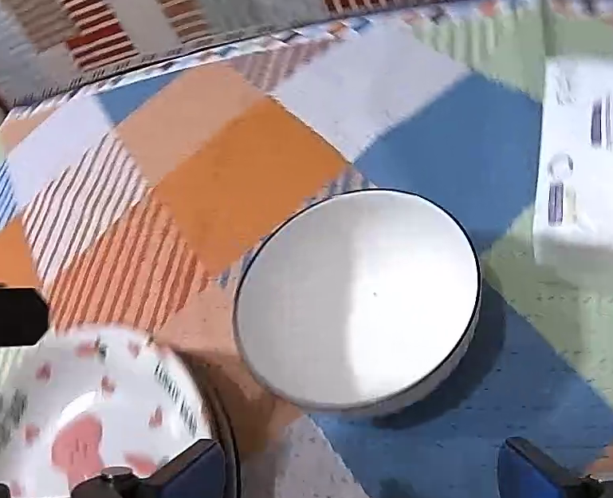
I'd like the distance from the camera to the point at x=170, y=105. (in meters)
About 0.532 meters.
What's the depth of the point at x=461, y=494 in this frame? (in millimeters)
Somewhere near 257 millimeters.
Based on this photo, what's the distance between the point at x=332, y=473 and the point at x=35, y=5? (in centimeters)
Straight line: 148.2 centimeters.
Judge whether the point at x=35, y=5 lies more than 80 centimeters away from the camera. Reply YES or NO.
YES
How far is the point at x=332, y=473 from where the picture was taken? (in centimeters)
28.6 centimeters from the camera.
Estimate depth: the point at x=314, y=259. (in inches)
Roughly 12.6 inches from the viewpoint.
